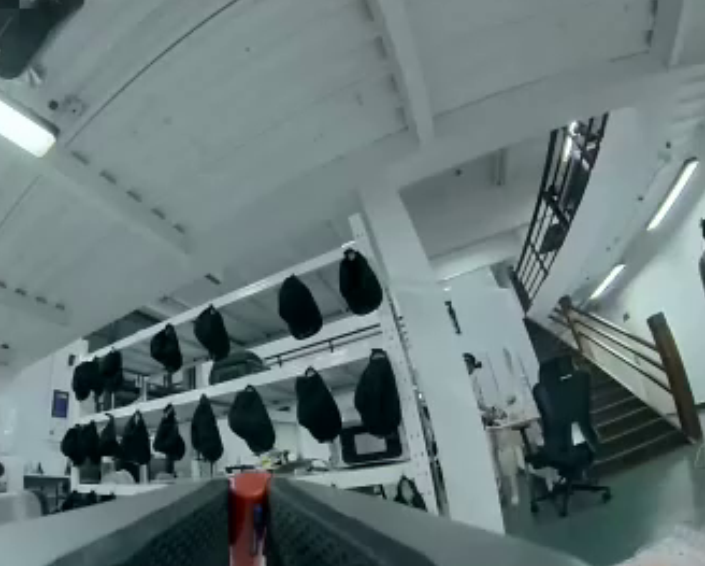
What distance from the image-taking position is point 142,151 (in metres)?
1.702

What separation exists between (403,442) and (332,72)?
189.0cm

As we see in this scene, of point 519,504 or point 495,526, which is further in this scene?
point 519,504

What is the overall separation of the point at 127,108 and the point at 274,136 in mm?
903

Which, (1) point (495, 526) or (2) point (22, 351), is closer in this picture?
(1) point (495, 526)

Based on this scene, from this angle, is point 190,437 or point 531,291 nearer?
point 190,437

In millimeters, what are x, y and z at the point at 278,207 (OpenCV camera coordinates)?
(-536, -576, 2394)

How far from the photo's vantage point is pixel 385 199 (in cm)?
199.2

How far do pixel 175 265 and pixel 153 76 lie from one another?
169.6 cm

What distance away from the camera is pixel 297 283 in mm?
1314

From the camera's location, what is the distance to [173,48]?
1295mm

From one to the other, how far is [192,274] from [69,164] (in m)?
1.397

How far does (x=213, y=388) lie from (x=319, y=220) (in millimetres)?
1477

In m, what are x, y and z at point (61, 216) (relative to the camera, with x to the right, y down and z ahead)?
(-2.133, -0.588, 1.797)

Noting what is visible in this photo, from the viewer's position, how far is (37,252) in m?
1.972

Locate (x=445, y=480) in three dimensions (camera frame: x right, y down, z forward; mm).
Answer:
(435, 807, 1264)

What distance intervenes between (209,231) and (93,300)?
1.742m

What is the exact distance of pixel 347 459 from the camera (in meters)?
1.209

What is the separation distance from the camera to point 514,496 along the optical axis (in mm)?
2892

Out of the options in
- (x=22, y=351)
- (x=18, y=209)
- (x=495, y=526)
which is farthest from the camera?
(x=22, y=351)

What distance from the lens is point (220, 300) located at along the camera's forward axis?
1.478 meters

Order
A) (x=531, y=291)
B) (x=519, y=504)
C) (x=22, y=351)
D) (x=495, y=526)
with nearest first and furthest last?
(x=495, y=526), (x=519, y=504), (x=22, y=351), (x=531, y=291)

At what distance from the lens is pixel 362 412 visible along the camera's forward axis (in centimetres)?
103.3
